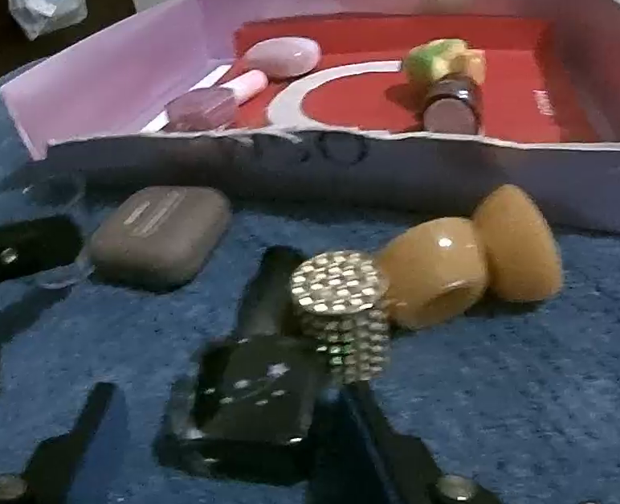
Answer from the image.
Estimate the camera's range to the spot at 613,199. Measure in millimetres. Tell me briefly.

The spot at 613,199 sits about 159 millimetres away.

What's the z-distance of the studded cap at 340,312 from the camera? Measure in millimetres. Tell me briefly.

123 millimetres or so.

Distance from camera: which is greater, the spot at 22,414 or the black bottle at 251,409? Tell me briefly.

The spot at 22,414 lies farther out.

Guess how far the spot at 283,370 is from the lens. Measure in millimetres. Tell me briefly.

Somewhere near 122 millimetres.

